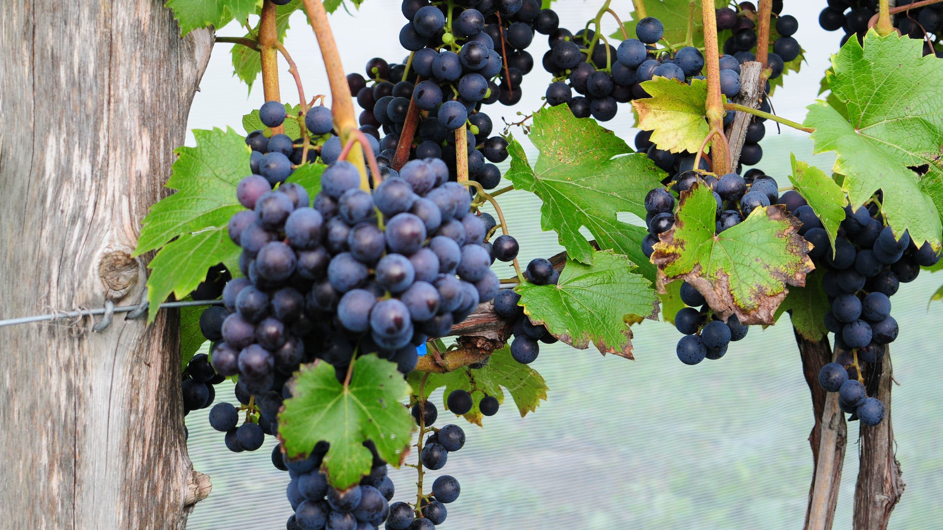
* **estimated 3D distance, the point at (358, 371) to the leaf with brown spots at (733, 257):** 7.9 inches
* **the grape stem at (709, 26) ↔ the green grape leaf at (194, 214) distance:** 10.8 inches
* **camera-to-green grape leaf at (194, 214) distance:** 17.8 inches
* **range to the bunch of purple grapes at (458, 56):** 21.0 inches
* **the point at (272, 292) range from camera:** 15.7 inches
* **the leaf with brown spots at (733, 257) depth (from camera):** 19.6 inches
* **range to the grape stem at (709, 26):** 21.2 inches
